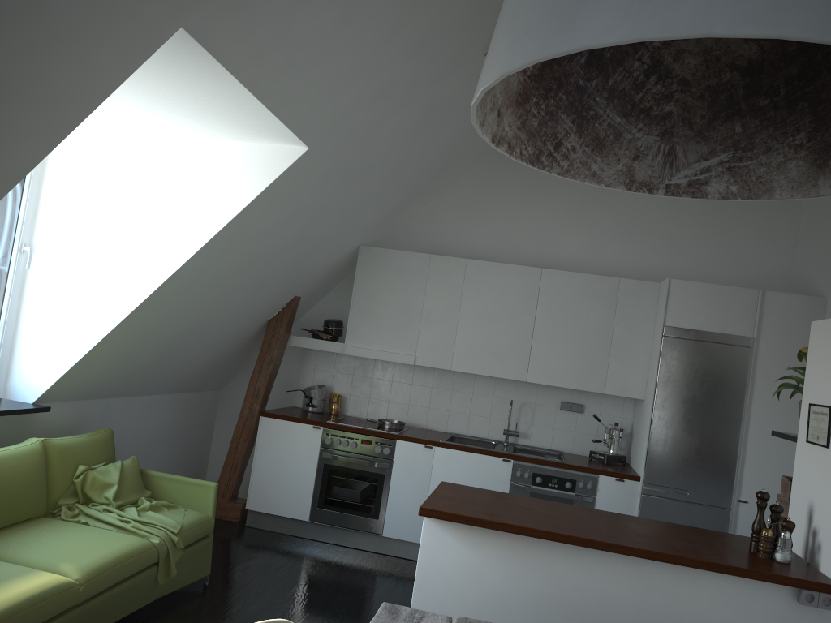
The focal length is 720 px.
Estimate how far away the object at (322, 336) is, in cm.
616.5
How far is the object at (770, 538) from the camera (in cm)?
311.6
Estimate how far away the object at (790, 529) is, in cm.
312.8
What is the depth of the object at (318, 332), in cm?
621.6
